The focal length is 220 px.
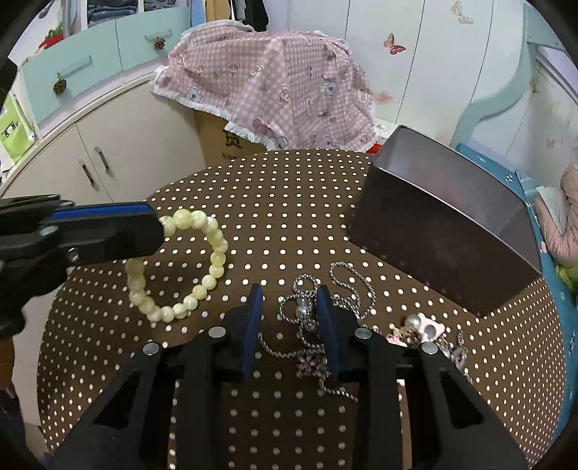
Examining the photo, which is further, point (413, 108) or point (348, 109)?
point (413, 108)

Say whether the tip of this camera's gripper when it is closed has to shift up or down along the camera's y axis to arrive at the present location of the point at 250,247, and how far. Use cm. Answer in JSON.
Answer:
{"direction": "up", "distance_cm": 2.8}

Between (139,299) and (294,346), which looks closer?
(139,299)

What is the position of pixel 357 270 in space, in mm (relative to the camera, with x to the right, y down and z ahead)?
(48, 25, 151)

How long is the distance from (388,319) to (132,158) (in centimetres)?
86.8

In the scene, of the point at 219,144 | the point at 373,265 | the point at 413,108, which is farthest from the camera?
the point at 413,108

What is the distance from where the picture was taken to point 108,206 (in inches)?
2.90

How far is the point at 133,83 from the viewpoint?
0.479m

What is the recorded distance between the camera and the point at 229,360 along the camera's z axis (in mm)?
64

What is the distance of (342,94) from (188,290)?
1.031 m

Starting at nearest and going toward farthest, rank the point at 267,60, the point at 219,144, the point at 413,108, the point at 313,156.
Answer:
1. the point at 313,156
2. the point at 267,60
3. the point at 219,144
4. the point at 413,108

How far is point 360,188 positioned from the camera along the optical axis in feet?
0.681

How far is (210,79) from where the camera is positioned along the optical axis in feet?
2.065

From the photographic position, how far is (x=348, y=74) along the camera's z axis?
30.97 inches

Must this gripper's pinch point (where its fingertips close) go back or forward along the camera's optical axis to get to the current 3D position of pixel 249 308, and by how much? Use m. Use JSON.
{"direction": "back", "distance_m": 0.036}

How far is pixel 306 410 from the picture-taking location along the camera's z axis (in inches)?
3.68

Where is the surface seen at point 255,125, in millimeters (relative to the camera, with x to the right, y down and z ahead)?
(-99, -330, 608)

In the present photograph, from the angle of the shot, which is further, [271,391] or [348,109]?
[348,109]

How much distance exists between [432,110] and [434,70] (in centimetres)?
26.2

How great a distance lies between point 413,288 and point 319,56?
0.894m

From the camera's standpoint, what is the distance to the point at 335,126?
3.122ft

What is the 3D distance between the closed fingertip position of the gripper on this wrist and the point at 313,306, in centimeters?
1.7

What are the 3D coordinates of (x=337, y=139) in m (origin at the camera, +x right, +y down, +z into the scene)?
(0.239, -0.464, 0.988)

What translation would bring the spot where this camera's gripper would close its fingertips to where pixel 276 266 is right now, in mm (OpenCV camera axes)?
(-9, -15, 22)

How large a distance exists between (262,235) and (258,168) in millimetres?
89

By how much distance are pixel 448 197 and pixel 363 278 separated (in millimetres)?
126

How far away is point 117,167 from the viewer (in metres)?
0.578
